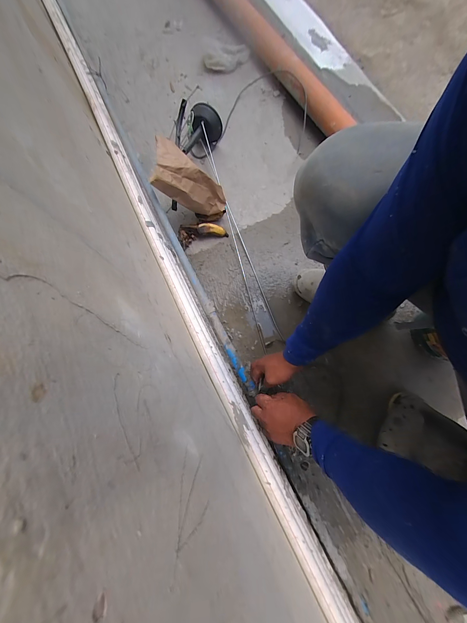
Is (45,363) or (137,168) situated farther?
(137,168)

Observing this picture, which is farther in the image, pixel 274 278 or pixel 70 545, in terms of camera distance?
pixel 274 278

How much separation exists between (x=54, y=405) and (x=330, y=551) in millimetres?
774

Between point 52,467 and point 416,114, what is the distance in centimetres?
164.2

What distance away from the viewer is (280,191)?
830 mm

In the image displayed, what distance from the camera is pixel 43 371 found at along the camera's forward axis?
3.29 inches

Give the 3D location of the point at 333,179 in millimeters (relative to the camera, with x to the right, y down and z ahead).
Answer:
(141, -186, 339)

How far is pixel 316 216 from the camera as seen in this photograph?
382mm

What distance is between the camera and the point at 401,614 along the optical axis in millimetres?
561

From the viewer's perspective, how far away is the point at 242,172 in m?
0.854

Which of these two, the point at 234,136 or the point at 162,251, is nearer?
the point at 162,251

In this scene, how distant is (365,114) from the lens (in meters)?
0.895

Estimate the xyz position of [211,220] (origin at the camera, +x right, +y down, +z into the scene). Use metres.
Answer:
(-0.071, -0.302, 0.798)

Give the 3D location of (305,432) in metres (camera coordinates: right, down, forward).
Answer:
(0.130, 0.219, 0.438)

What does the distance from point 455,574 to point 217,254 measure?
75.4 cm

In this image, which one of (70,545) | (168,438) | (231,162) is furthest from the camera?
(231,162)

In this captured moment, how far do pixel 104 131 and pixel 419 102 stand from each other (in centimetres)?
139.5

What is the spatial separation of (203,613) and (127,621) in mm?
58

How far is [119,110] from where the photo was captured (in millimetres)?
816

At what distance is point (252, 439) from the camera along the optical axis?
427 mm

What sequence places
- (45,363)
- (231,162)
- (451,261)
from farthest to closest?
(231,162), (451,261), (45,363)

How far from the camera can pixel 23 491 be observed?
59 mm

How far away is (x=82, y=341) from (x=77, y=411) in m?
0.037
